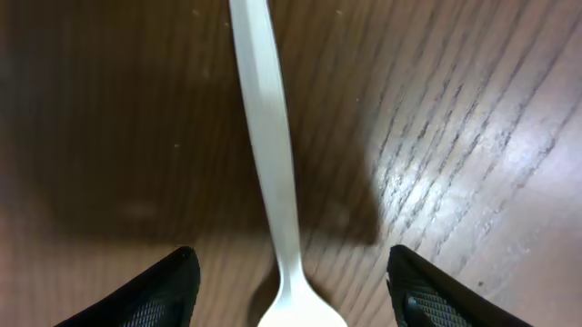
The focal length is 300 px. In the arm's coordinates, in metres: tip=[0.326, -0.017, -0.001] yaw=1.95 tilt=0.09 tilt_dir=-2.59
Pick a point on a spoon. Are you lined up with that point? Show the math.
Spoon: at (300, 309)
Spot straight below the gripper: (288, 247)
Error right in the image ≈ 0.005 m
Error up in the image ≈ -0.030 m
Image right, in the arm's axes = (cos(yaw), sin(yaw)) = (cos(1.95), sin(1.95)) = (-0.370, 0.929)
Image up, in the arm's axes = (-sin(yaw), cos(yaw)) = (-0.929, -0.370)
Move = error right × image right + error up × image up = 0.005 × (-0.370, 0.929) + (-0.030) × (-0.929, -0.370) = (0.026, 0.016) m
New position = tip + move = (0.326, -0.017) + (0.026, 0.016) = (0.352, -0.001) m
Length of the move = √(0.026² + 0.016²) = 0.031 m
Lined up (within 0.02 m)? 0.031 ≥ 0.02, so no
